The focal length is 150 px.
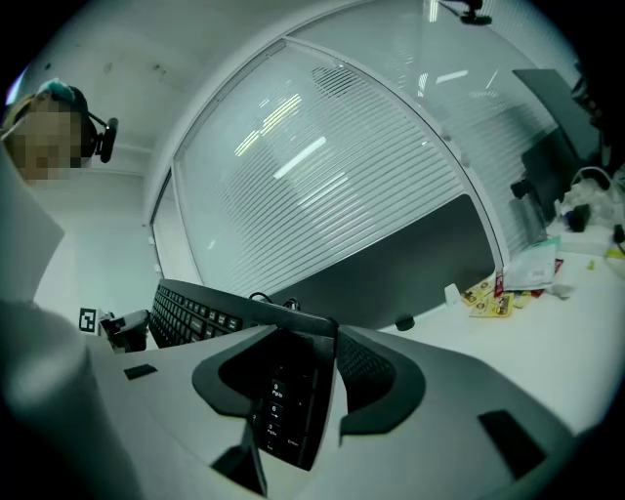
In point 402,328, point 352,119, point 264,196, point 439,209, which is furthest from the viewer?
point 264,196

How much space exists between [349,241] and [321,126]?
0.42 meters

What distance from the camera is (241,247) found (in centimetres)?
61.0

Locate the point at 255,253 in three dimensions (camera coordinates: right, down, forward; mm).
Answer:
(-224, 2, 582)

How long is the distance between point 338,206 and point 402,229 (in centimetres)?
19.8

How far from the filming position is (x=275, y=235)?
53.7cm

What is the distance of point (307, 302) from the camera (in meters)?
0.47

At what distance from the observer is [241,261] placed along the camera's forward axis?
24.30 inches

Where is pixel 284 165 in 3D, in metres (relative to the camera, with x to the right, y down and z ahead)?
(-0.095, -0.324, 0.497)

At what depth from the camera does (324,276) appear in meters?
0.43

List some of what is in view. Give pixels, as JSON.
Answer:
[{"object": "keyboard", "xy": [196, 308]}]

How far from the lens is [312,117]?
434 mm

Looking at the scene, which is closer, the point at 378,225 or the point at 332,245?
the point at 378,225

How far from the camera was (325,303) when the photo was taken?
0.44 metres

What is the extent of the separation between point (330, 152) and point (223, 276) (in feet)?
2.38

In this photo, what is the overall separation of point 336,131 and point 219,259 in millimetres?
755

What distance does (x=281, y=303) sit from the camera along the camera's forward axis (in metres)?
0.51

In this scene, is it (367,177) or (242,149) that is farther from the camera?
(242,149)
